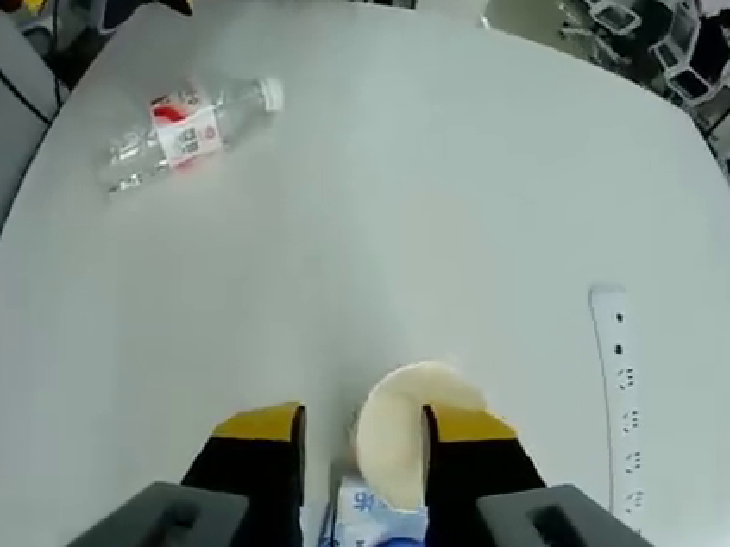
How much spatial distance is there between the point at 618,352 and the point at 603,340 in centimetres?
2.5

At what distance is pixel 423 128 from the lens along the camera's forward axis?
342 mm

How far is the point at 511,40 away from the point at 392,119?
336 millimetres

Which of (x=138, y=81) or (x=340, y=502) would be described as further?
(x=138, y=81)

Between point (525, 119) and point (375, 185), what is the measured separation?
0.750ft

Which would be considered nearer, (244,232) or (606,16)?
(244,232)

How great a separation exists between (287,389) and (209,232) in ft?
0.432

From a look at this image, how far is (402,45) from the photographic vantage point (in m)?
0.400

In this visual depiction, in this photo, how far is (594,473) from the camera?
231mm

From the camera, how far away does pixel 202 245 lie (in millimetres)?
256

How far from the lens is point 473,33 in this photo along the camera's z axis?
0.453 metres

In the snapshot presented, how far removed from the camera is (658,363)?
282 millimetres

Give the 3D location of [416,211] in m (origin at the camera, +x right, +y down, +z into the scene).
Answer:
(0.044, -0.052, 0.301)

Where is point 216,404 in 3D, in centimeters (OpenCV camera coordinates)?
(-9.7, 8.9, 21.6)

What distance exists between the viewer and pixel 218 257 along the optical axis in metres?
0.255

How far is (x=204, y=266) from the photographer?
9.87 inches

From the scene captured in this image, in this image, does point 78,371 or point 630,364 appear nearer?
point 78,371

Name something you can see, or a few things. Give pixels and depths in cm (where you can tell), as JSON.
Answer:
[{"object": "power strip", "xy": [618, 402], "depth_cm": 26.0}, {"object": "bottle", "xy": [183, 133], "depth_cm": 24.3}, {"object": "cup", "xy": [392, 440]}, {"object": "table", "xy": [475, 183], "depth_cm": 32.4}]
